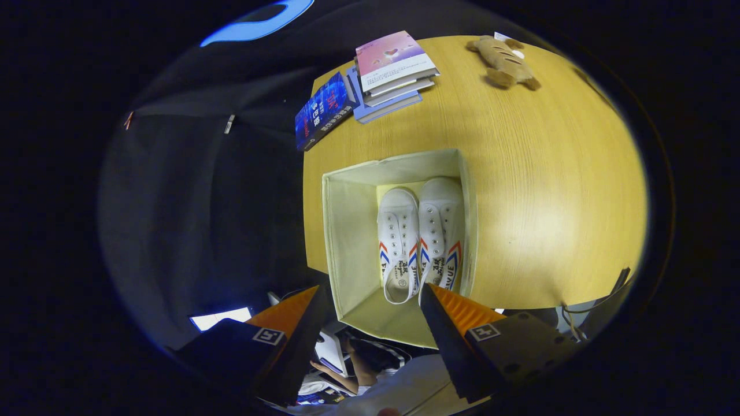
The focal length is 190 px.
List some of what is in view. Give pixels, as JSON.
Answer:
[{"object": "dark blue book", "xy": [323, 110]}, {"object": "round wooden table", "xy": [538, 191]}, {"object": "open cream fabric storage box", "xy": [352, 231]}, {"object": "brown plush toy", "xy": [504, 62]}]

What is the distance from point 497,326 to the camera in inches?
2.41

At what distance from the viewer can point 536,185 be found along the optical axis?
16.3 cm
